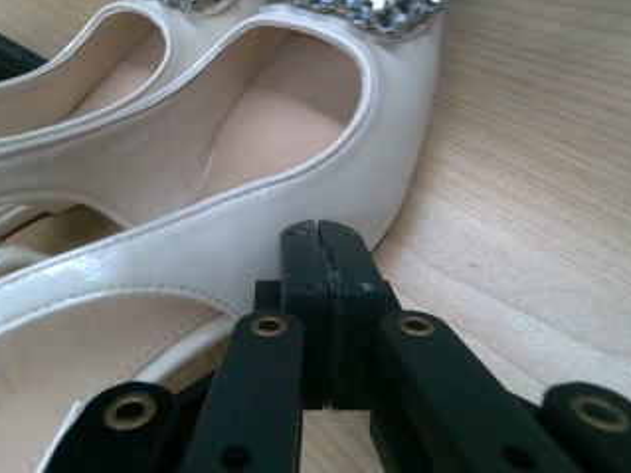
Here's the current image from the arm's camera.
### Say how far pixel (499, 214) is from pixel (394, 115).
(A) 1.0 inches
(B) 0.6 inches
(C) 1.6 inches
C

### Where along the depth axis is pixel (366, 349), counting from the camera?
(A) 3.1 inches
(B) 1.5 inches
A

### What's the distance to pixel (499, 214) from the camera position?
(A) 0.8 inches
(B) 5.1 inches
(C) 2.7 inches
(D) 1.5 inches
B

